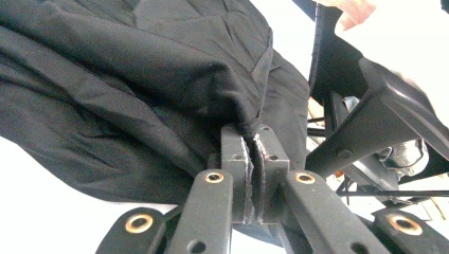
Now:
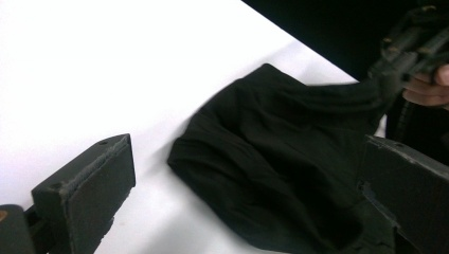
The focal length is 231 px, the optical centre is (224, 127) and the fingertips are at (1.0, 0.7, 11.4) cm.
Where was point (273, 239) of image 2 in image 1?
[127, 186]
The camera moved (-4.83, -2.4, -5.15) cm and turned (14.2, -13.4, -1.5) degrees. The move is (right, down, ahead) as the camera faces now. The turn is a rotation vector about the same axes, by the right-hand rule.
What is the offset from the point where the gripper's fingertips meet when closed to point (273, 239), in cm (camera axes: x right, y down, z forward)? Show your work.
Match in image 1: (127, 186)
Lens distortion: small
Without the rotation = (127, 186) rotated by (-14.2, 13.4, 1.5) degrees = (178, 244)
Shift in x = 178 − 273 = -95 px
Pixels from centre = 178 − 224 = -46 px
Depth = (focal length × move right − pixels from centre × move ahead) ÷ shift = (231 × (-4.83) − (-46) × (-5.15)) ÷ (-95) = (-1115.73 − 236.9) ÷ (-95) = -1352.63 ÷ (-95) = 14.2 cm
Right of the camera = (x − centre x) × depth ÷ focal length = (273 − 224) × 14.2 ÷ 231 = 3.0 cm
Down from the camera = (y − centre y) × depth ÷ focal length = (239 − 127) × 14.2 ÷ 231 = 6.9 cm
From the fingertips = (right, down, depth) − fingertips = (3.0, 6.9, 14.2) − (1.0, 0.7, 11.4) = (2.0, 6.2, 2.8) cm
Between the fingers? no
